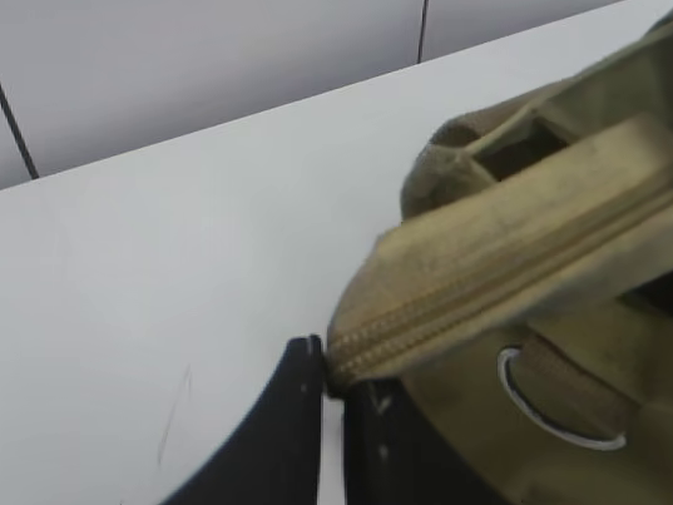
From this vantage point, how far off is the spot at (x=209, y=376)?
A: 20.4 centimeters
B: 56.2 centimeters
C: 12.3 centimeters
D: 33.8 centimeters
D
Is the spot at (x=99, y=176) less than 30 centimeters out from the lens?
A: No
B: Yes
A
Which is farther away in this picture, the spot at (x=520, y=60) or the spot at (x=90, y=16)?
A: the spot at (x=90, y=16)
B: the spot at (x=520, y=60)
B
